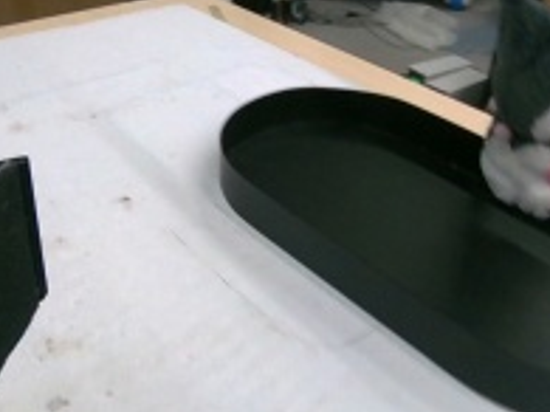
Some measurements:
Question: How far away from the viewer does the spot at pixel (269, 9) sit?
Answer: Depth: 151.1 centimeters.

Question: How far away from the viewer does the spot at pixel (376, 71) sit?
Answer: Depth: 60.7 centimeters.

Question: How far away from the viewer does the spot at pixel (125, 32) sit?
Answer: Depth: 60.6 centimeters.

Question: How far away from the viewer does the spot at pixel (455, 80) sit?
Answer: Depth: 172.1 centimeters.

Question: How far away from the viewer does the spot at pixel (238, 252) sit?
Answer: Depth: 34.1 centimeters.

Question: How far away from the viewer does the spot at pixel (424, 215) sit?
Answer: Depth: 37.6 centimeters.

